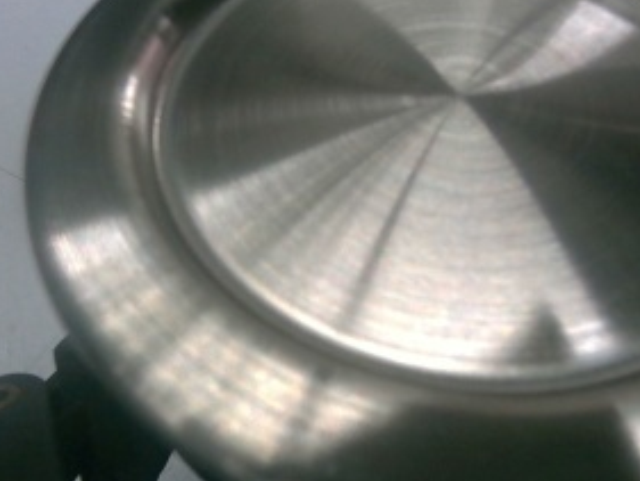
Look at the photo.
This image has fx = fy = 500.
Judging by eye, pixel [185, 477] is 12.7 centimeters from the camera.
Between pixel [19, 7] and pixel [33, 265], the one more in the foreground is pixel [33, 265].
The camera sees pixel [12, 199] at a depth of 18.1 centimeters.
